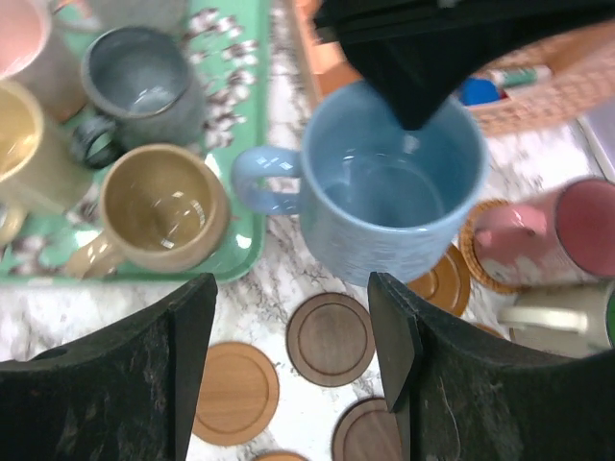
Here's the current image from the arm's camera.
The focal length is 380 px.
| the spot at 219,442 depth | 0.33 meters |
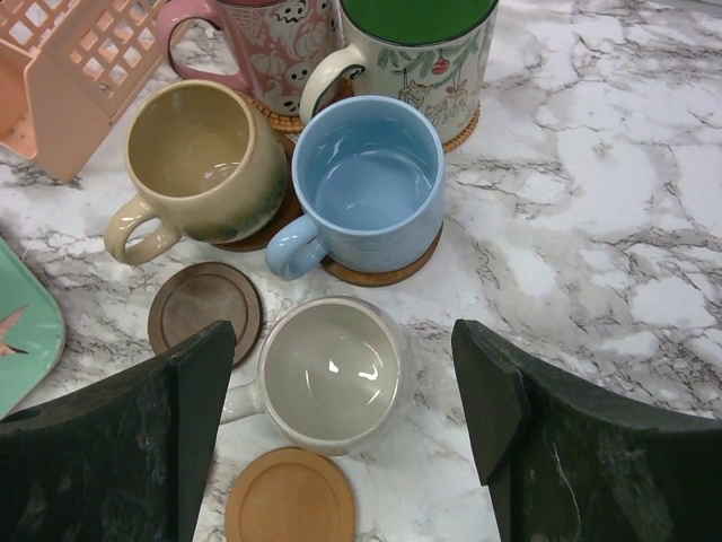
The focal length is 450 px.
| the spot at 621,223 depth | 0.34 meters |
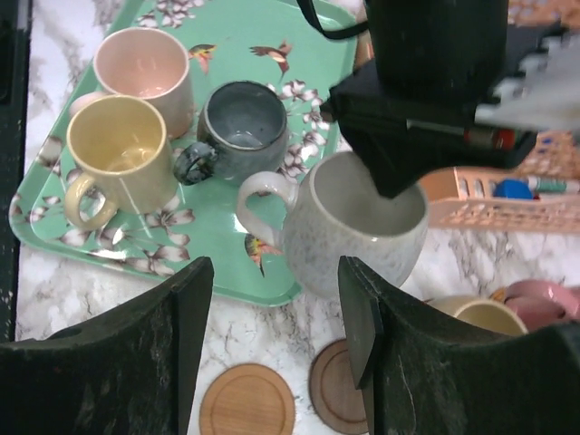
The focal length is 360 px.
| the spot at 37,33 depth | 0.43 meters |
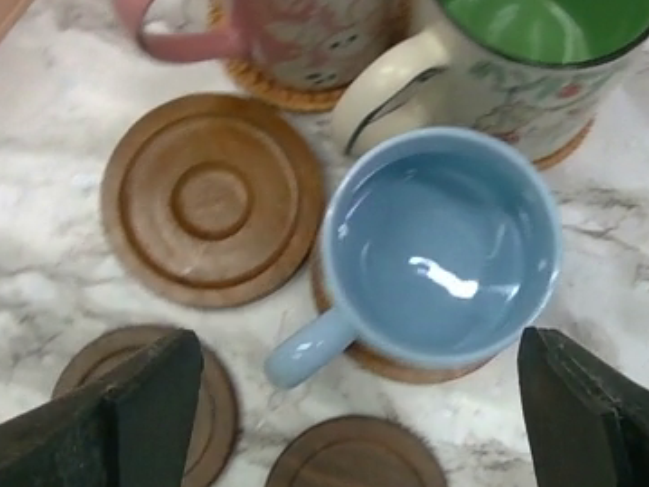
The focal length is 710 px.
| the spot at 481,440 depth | 0.34 meters |
